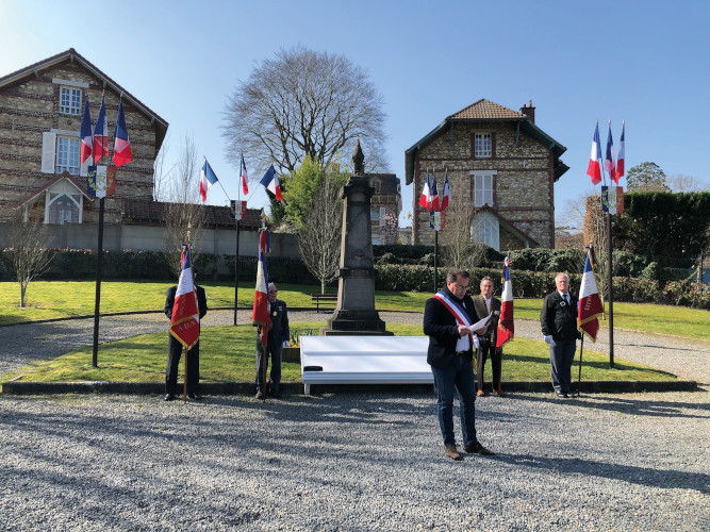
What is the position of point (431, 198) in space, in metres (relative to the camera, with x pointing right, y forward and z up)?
(2.60, 16.55, 2.29)

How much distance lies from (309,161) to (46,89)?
16599 millimetres

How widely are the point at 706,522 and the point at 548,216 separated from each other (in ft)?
108

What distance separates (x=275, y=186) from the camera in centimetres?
1577

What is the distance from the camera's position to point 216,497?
397 cm

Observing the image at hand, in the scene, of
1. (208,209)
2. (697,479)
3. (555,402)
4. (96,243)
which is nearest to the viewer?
(697,479)

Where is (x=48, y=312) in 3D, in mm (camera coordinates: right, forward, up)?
(-10560, 16797, -1595)

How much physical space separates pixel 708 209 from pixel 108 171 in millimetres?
32410

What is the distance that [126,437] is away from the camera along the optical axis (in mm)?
5465

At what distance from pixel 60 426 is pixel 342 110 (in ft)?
127

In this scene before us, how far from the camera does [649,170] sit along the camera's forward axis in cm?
5841

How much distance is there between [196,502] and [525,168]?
114ft

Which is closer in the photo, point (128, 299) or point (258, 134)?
point (128, 299)

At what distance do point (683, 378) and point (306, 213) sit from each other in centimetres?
2549

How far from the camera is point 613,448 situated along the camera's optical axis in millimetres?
5441

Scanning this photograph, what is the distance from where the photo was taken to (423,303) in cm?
2275

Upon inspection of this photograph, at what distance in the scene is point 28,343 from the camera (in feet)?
38.5

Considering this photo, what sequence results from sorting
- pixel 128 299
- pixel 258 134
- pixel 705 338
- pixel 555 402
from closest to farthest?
pixel 555 402, pixel 705 338, pixel 128 299, pixel 258 134

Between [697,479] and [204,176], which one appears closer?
[697,479]

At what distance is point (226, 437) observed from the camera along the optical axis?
18.2 feet

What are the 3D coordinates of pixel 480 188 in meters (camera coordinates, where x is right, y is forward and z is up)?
(8.92, 34.62, 5.48)

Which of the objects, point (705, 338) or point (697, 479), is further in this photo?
point (705, 338)

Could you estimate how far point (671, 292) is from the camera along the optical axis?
80.9ft
